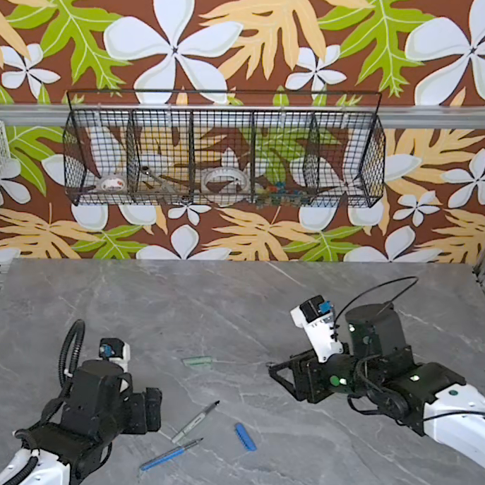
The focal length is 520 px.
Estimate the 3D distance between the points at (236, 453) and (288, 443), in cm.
9.8
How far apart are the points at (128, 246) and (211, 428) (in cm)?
49.3
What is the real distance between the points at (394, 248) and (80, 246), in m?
0.743
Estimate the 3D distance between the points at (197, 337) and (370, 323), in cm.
50.8
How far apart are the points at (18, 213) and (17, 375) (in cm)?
36.2
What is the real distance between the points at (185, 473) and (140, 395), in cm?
22.3
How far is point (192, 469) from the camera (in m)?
0.925
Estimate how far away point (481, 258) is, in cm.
123.8
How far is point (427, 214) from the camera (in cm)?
115.2
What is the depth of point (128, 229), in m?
1.191
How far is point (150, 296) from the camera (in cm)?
119.5
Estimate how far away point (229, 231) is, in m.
1.182
